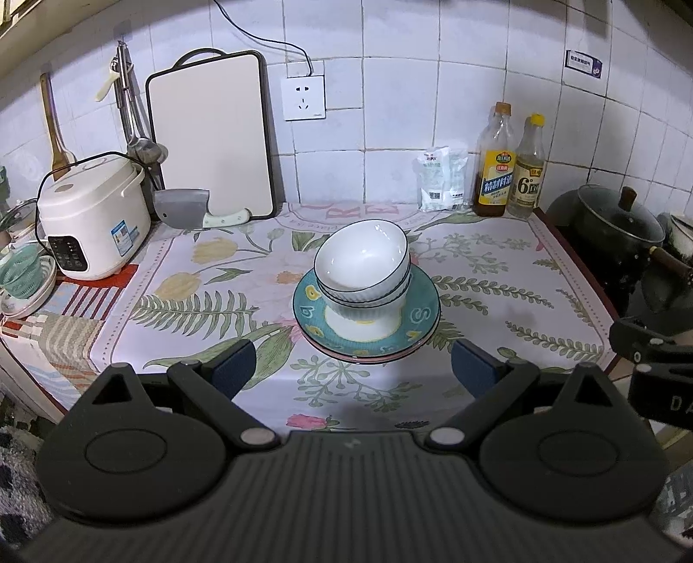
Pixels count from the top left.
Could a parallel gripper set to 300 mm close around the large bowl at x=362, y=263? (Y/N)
Y
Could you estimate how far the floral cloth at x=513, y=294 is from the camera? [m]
About 0.496 m
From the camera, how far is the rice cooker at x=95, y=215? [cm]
About 46.6 cm
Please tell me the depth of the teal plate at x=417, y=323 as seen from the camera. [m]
About 0.424 m
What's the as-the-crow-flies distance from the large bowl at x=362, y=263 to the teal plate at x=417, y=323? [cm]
About 10.9 cm
